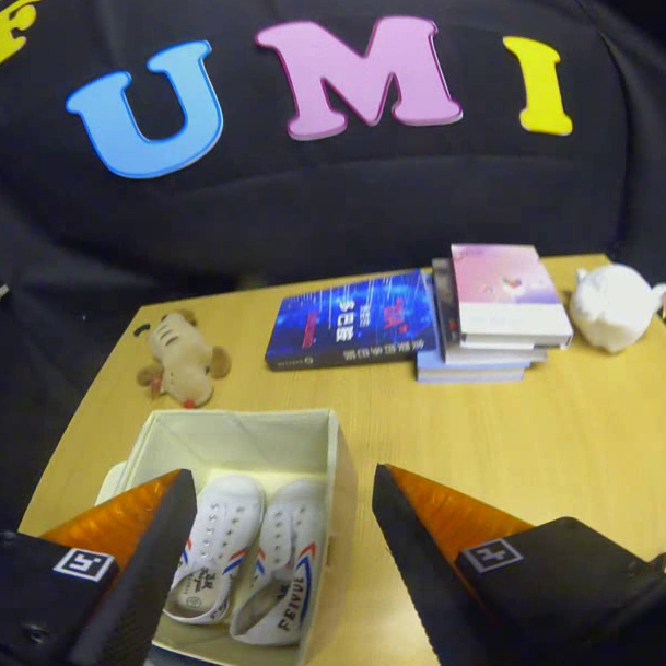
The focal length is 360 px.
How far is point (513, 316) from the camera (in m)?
0.426
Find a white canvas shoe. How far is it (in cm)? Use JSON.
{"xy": [229, 501], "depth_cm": 36.8}
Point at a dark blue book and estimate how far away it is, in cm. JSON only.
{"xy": [365, 320], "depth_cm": 55.2}
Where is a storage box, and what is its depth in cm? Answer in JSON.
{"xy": [272, 446], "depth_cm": 36.2}
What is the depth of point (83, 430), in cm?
60.3
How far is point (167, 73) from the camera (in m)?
0.504
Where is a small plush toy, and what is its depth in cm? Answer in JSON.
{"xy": [195, 364], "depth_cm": 59.4}
